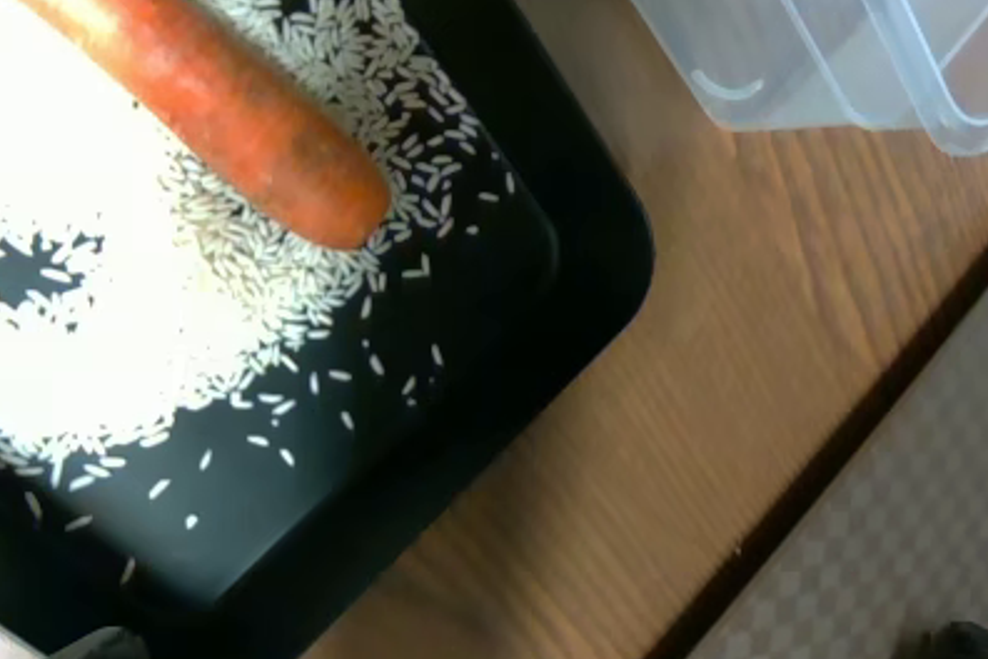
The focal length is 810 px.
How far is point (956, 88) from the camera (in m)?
0.230
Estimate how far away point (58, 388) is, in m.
0.205
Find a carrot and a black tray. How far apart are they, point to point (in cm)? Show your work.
Carrot: pixel (235, 108), depth ≈ 18.8 cm
Black tray: pixel (235, 595), depth ≈ 23.3 cm
Gap in the image plane ≈ 12.6 cm
Depth gap = 23.3 − 18.8 = 4.5 cm
Straight-line distance = √(gap in the image plane² + depth gap²) = √(12.6² + 4.5²) = 13.4 cm
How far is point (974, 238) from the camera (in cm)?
37.2
